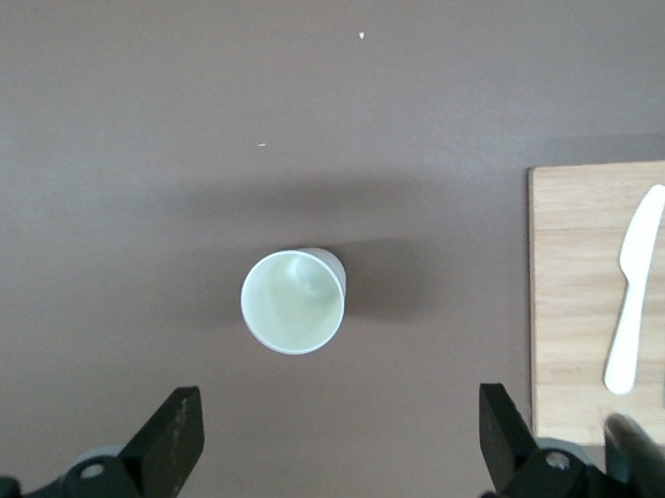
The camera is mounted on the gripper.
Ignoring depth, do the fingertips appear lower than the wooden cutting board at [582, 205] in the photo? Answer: Yep.
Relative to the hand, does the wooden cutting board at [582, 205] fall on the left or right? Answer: From what I can see, right.
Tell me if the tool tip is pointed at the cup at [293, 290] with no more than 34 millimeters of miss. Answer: Nope.
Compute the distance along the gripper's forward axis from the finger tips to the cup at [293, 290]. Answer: About 24.5 centimeters, forward only.
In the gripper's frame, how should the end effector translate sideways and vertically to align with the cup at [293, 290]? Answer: It's 5.5 centimeters left and 3.0 centimeters down.
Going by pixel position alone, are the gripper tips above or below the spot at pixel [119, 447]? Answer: The gripper tips appear above the spot at pixel [119, 447] in the photo.
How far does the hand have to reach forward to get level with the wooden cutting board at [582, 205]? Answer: Roughly 22.1 centimeters ahead of the tips.
